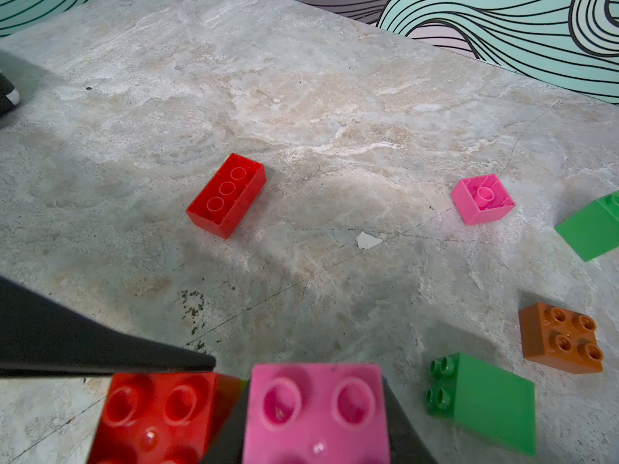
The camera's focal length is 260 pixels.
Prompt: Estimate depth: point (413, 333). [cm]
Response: About 18 centimetres.

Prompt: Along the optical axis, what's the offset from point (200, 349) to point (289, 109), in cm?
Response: About 12 centimetres.

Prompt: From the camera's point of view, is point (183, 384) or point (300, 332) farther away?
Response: Point (300, 332).

